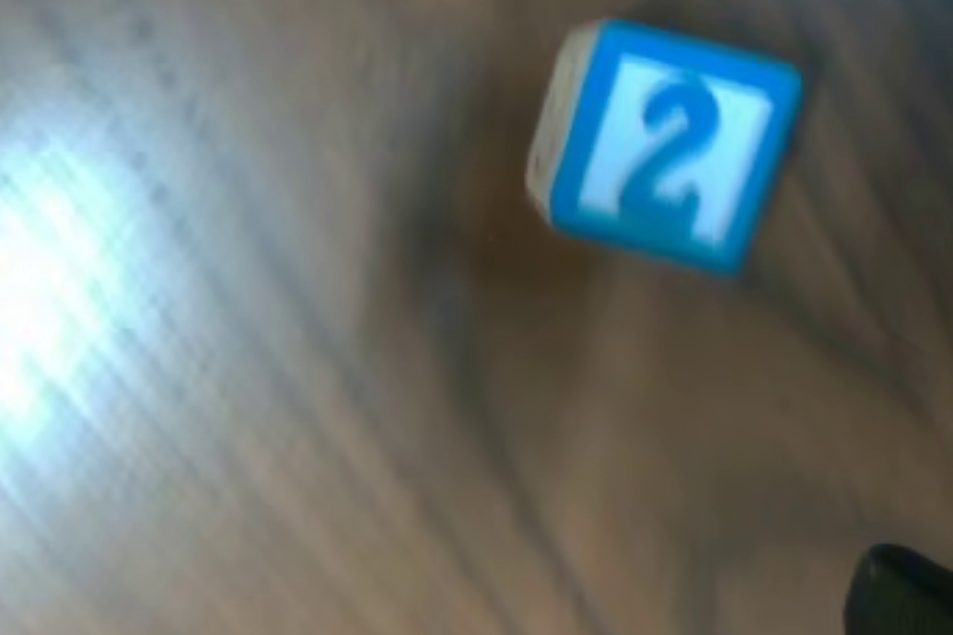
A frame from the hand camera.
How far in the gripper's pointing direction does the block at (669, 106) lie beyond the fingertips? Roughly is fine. Approximately 5 cm.
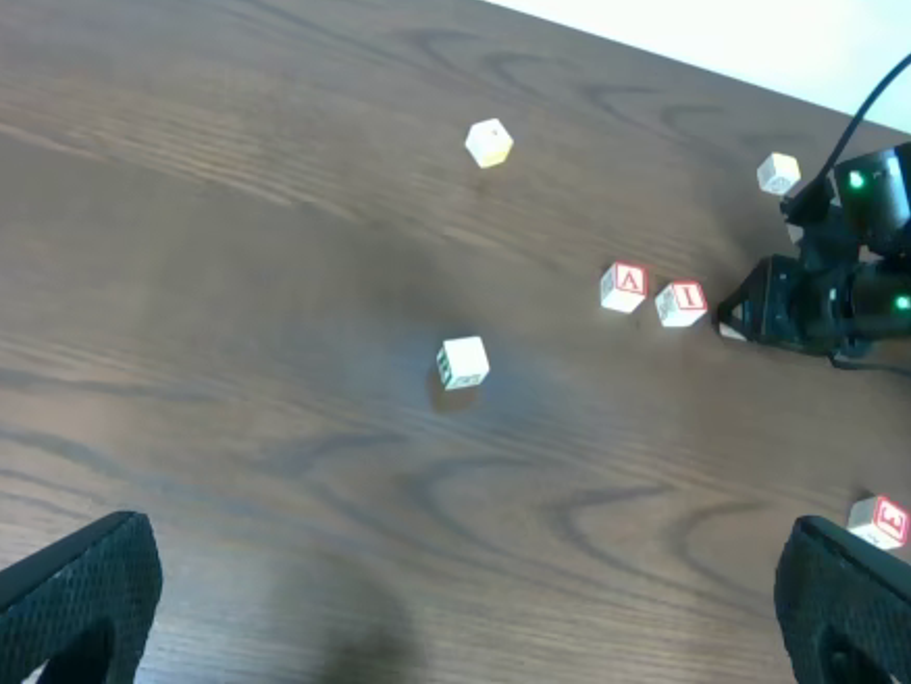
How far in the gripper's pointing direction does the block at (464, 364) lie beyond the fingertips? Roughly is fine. Approximately 37 cm.
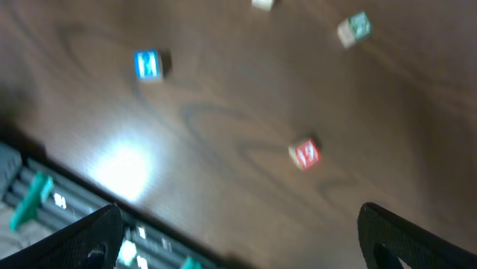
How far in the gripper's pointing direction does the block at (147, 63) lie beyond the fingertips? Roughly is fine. Approximately 26 cm.
